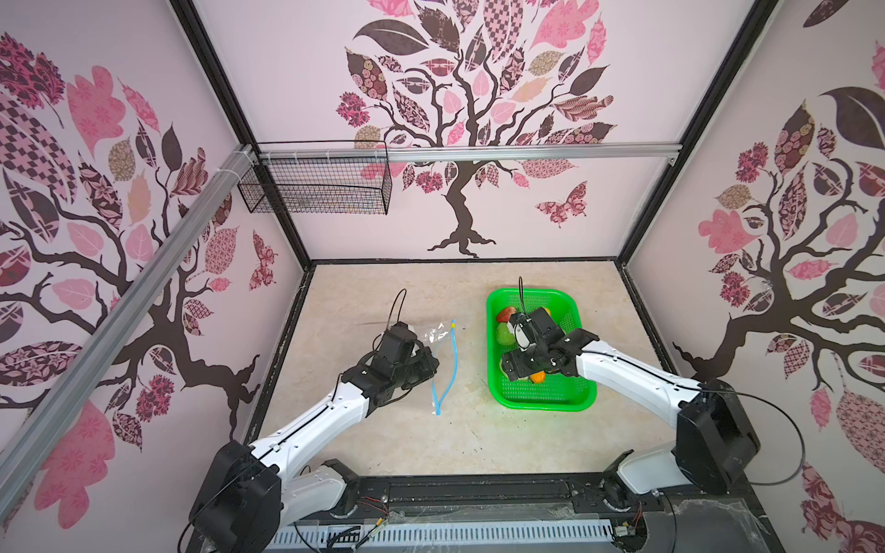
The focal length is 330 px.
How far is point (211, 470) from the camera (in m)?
0.424
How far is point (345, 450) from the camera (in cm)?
83.5
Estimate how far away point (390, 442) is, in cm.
84.6
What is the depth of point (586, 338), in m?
0.618
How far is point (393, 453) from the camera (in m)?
0.830
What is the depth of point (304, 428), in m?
0.482
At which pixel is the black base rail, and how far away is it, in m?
(691, 511), 0.739 m
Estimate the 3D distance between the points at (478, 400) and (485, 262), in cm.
52.1
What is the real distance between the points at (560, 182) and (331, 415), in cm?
92.5
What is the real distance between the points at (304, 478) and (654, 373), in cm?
59.8
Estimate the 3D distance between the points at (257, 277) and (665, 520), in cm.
120.0
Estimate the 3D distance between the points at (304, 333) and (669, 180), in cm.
119.9
